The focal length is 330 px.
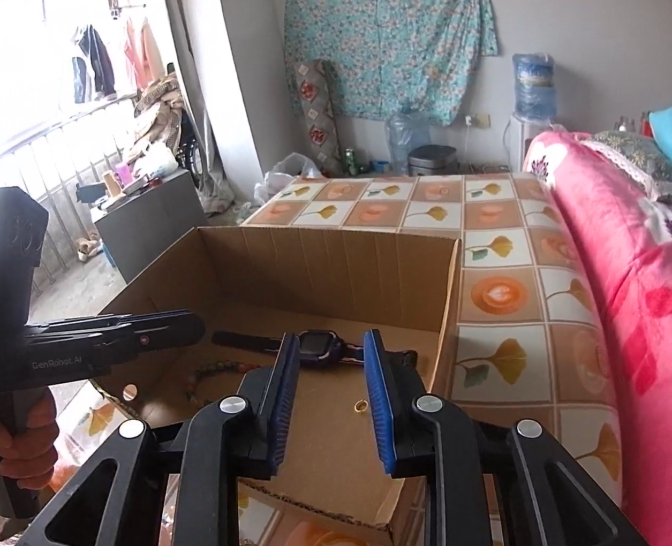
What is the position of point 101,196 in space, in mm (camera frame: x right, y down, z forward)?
(-1307, -417, 1455)

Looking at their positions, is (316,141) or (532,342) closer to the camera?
(532,342)

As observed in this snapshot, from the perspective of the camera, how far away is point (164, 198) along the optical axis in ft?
4.571

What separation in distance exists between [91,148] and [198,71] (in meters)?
1.182

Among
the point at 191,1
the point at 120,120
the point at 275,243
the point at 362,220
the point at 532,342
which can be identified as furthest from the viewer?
the point at 120,120

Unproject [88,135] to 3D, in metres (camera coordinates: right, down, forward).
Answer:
(-1.887, -1.032, 1.811)

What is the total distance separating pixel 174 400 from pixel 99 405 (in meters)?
0.117

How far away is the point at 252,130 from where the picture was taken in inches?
65.38

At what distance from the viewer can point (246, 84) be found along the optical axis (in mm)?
1538

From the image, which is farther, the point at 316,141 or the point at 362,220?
the point at 316,141

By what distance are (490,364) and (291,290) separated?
222 millimetres

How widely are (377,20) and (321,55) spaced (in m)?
0.430

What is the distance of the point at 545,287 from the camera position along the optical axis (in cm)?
31.7

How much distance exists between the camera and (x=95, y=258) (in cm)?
182.9

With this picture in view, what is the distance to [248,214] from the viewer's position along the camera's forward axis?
1.741m

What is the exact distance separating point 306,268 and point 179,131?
1.836 m

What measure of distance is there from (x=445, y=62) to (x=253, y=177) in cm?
135.0

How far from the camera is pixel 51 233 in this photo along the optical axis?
168.0cm

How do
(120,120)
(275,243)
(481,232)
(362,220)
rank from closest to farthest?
(275,243) → (481,232) → (362,220) → (120,120)

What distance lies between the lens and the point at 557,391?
22.0cm

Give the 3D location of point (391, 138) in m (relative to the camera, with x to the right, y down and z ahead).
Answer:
(0.328, -0.789, 1.809)

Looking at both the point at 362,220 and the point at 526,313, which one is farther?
the point at 362,220

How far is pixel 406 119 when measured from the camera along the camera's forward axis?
1.692 meters
